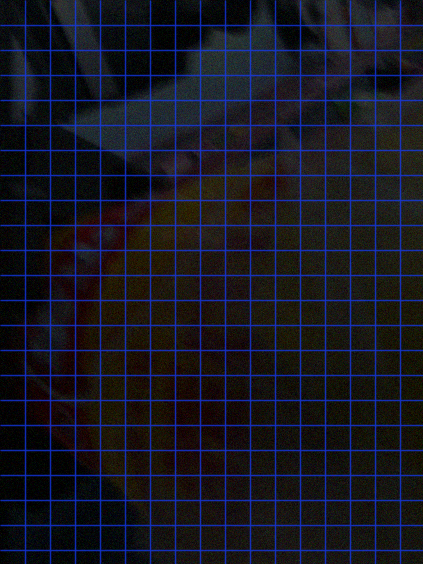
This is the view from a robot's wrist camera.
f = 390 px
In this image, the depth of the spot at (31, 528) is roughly 24 centimeters.
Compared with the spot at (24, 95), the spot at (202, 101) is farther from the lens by 149 centimeters.
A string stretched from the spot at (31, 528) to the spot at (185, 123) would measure 180 centimeters.
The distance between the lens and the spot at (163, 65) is 58 centimeters.
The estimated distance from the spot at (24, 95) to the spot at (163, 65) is 24 centimeters.
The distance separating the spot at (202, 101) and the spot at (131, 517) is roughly 197 centimeters.
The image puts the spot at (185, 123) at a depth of 179 centimeters.
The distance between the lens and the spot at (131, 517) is 30 centimeters.
